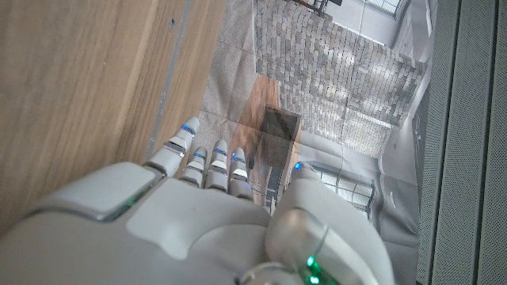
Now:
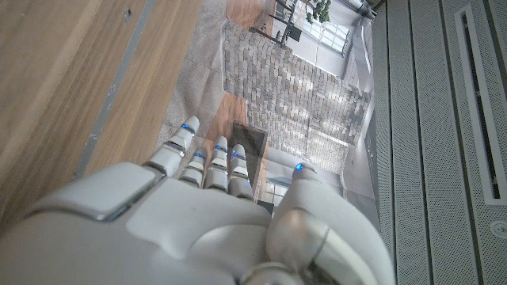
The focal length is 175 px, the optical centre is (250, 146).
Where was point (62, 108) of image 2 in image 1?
[132, 126]
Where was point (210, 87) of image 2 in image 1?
[242, 70]
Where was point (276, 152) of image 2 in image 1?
[308, 136]
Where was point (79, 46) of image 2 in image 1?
[140, 70]
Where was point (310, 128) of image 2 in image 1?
[348, 109]
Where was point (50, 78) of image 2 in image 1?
[123, 106]
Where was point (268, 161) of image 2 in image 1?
[300, 145]
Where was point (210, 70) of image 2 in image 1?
[242, 51]
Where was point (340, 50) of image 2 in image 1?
[392, 10]
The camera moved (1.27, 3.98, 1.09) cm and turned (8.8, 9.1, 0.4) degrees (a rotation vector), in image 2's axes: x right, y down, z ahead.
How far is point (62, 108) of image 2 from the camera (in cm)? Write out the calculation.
Same point in image 1: (132, 126)
Lens distortion: small
Without the rotation = (132, 126) rotated by (-8.8, -9.1, -0.4) degrees = (87, 153)
Shift in y = 153 - 108 = 45 px
Pixels from centre = 153 - 146 = 7 px
Depth = (focal length × move down - pixels from centre × move ahead) / shift = (175 × 3.98 - 7 × 1.09) / 45 = (696.5 - 7.63) / 45 = 688.87 / 45 = 15.3 cm
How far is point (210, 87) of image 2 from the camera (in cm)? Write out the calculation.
Same point in image 1: (242, 70)
Lens distortion: small, but non-square pixels can throw off triangulation
Depth by eye ≈ 57.3 cm
